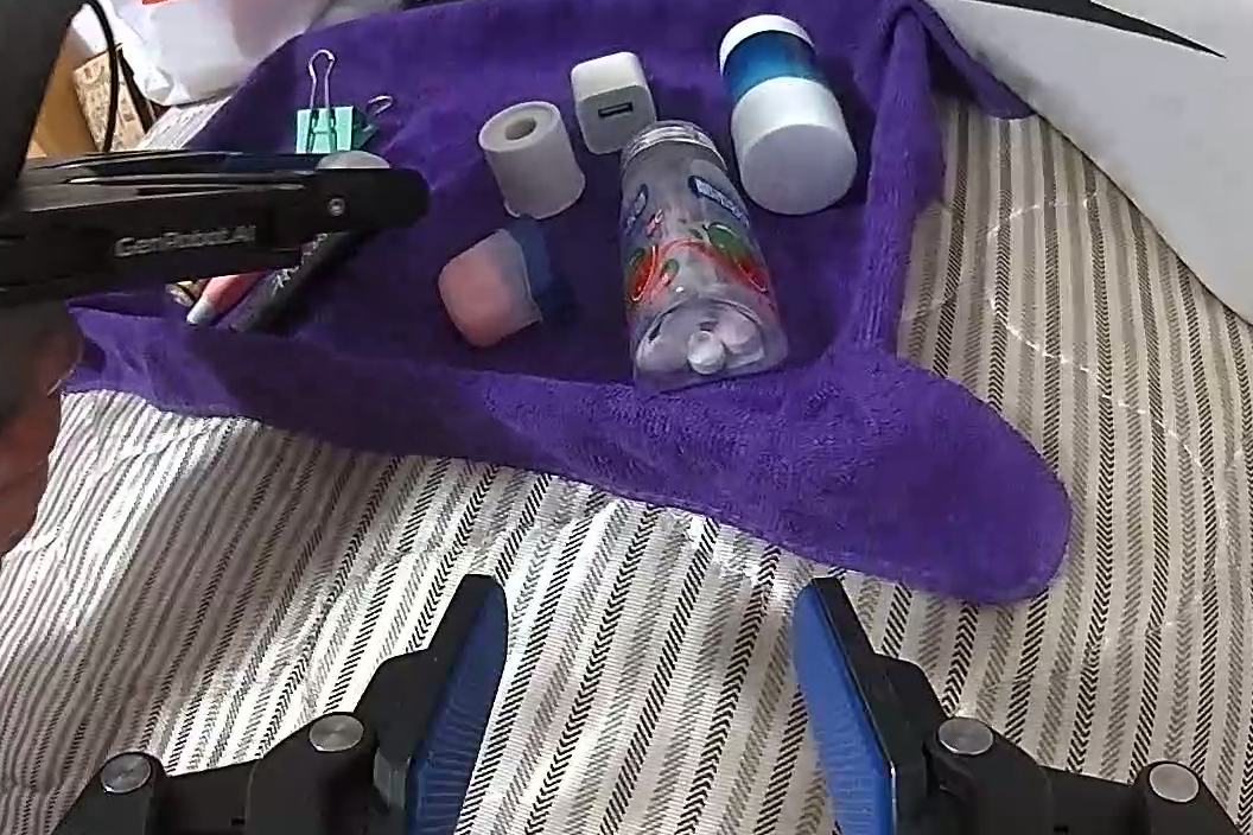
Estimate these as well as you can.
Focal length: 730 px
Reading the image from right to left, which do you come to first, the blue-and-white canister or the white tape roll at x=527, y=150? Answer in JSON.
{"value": "the blue-and-white canister"}
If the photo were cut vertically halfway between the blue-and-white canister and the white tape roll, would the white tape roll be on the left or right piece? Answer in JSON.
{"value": "left"}
